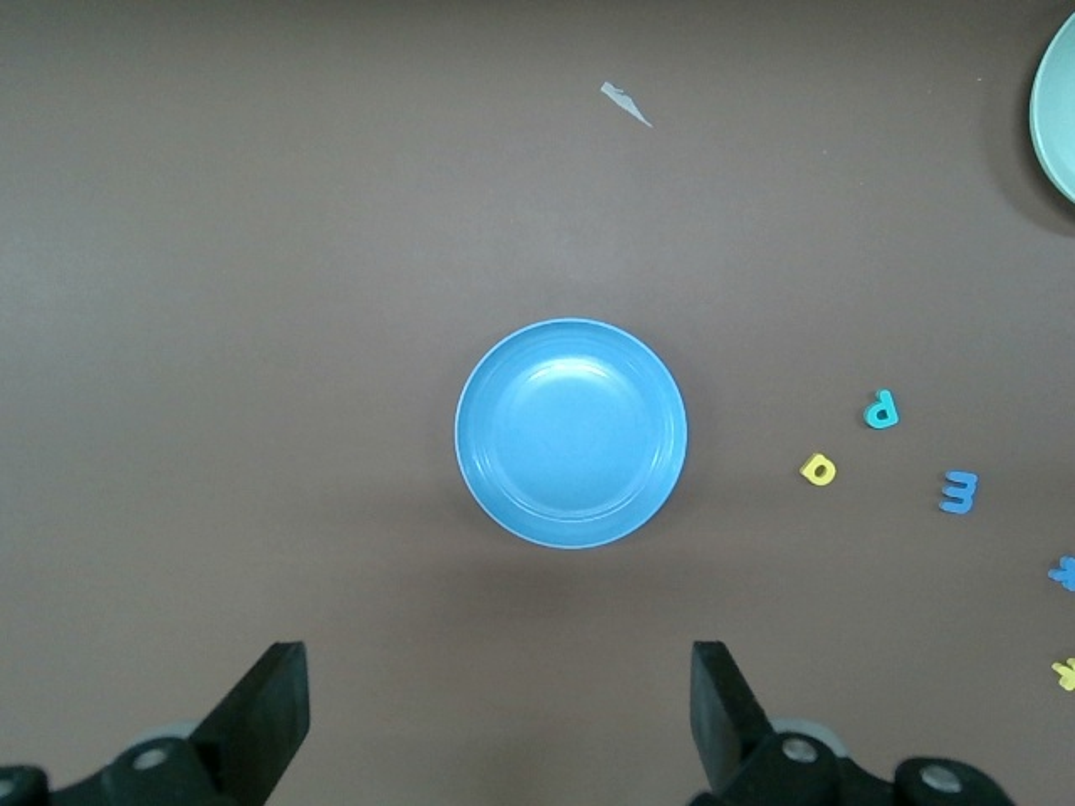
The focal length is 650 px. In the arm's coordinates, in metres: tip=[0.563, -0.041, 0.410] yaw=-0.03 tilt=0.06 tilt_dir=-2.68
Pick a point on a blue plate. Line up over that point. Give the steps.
Blue plate: pixel (568, 418)
Spot straight below the gripper: (556, 426)
Offset right in the image ≈ 0.010 m
Offset up in the image ≈ 0.007 m
Image right, in the arm's axes = (cos(yaw), sin(yaw)) = (cos(-0.03), sin(-0.03)) = (1.000, -0.030)
Image up, in the arm's axes = (-sin(yaw), cos(yaw)) = (0.030, 1.000)
Move = offset right × image right + offset up × image up = 0.010 × (1.000, -0.030) + 0.007 × (0.030, 1.000) = (0.010, 0.007) m
New position = tip + move = (0.563, -0.041) + (0.010, 0.007) = (0.573, -0.034) m
Length of the move = √(0.010² + 0.007²) = 0.012 m
Lined up before the move (within 0.02 m)? 0.012 < 0.02, so yes
